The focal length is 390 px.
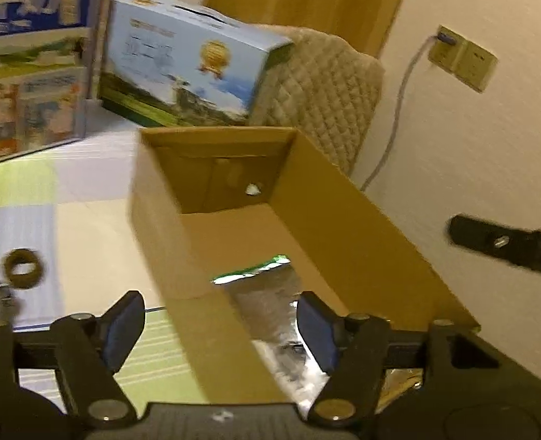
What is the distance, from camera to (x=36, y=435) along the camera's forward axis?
0.05m

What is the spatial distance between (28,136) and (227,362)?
16.39 inches

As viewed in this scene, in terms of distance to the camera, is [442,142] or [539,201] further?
[442,142]

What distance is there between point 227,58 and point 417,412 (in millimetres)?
528

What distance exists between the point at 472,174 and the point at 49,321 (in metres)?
0.82

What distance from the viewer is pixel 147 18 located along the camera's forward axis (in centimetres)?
51.2

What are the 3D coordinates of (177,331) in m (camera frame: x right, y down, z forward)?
(-0.087, 0.107, 0.351)

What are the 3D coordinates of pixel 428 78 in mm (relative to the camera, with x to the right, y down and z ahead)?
(381, -324, 817)

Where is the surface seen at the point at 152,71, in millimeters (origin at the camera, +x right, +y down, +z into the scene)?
(-182, -234, 558)

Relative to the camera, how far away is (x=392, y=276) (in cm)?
39.7

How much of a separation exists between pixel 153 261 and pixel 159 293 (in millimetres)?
34

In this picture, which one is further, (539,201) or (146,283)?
(539,201)

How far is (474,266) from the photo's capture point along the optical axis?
78.5 centimetres

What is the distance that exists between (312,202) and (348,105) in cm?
49.1

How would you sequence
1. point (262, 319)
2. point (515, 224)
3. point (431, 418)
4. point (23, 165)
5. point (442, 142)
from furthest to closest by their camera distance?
point (442, 142) > point (515, 224) > point (23, 165) > point (262, 319) > point (431, 418)

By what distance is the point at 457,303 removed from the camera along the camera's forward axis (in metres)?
0.33

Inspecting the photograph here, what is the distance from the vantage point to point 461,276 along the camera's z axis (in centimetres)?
81.2

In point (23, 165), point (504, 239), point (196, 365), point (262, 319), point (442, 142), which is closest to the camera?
point (504, 239)

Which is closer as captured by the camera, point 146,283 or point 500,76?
point 146,283

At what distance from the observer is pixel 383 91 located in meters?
0.93

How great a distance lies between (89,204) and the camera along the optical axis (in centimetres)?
44.8

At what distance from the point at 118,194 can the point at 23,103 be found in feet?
0.59

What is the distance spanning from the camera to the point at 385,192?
0.97 m
